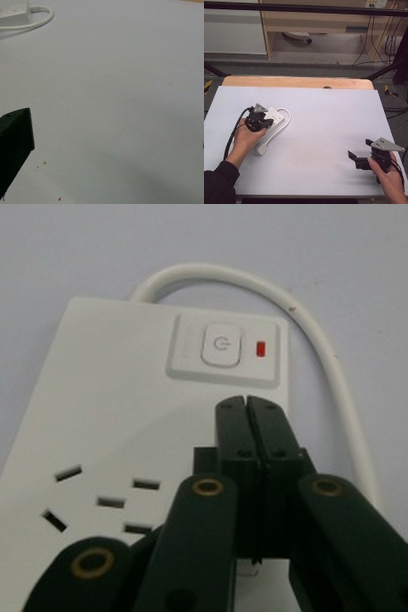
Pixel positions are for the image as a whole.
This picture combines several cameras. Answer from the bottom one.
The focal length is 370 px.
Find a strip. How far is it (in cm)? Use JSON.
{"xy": [102, 451], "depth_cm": 11.2}
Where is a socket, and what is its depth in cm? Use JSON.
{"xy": [102, 503], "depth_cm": 10.5}
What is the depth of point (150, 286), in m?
0.166
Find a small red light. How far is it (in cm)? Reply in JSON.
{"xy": [261, 350], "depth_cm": 13.0}
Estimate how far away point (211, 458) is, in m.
0.089
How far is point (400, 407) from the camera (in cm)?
15.2
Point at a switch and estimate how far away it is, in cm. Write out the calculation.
Pixel: (223, 346)
Opposite edges: (205, 343), (239, 347)
Size in pixels = √((239 − 205)² + (347 − 343)²) = 34 px
Physical size ≈ 1.2 cm
Depth = focal length × physical size / size in pixels = 370 × 1.2 / 34 = 13.1 cm
